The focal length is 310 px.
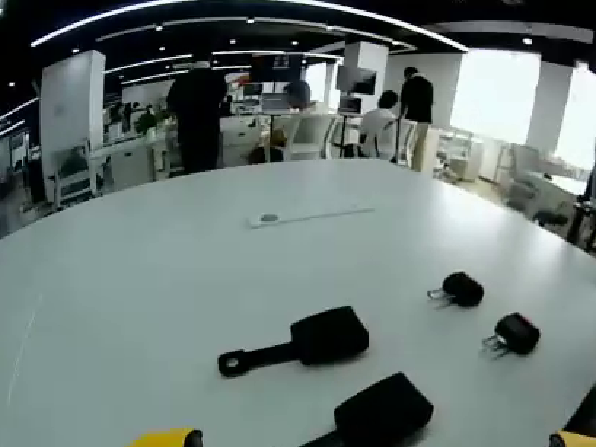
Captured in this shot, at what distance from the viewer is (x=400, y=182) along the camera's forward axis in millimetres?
1219

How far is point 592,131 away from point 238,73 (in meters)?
6.725

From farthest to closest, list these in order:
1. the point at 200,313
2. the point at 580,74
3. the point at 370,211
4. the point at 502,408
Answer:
the point at 580,74
the point at 370,211
the point at 200,313
the point at 502,408

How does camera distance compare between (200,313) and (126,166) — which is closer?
(200,313)

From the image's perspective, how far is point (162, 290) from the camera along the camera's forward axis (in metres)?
0.470

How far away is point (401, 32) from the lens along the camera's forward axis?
16.254 feet

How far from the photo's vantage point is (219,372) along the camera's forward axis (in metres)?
0.308

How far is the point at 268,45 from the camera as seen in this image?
6251 mm

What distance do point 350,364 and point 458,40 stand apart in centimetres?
654.1

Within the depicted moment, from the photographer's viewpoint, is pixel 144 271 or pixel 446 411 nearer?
pixel 446 411

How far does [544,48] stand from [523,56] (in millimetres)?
423

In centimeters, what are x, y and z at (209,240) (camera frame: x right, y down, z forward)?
(-19.4, 3.1, 65.4)

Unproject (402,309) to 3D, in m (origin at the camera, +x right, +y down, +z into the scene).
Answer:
(0.148, 0.121, 0.407)

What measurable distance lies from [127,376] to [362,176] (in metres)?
1.159

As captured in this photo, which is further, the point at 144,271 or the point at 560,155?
the point at 560,155

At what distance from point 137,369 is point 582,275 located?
34.80 inches

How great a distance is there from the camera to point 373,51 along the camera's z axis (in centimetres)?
533.6

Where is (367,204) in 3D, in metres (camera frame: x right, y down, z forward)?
(0.204, -0.058, 0.898)

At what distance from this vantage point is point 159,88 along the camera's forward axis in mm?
5415

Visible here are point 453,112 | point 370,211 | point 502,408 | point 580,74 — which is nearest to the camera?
point 502,408

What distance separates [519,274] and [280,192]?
74.1 cm

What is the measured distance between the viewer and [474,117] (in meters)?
4.841

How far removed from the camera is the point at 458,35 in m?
4.671
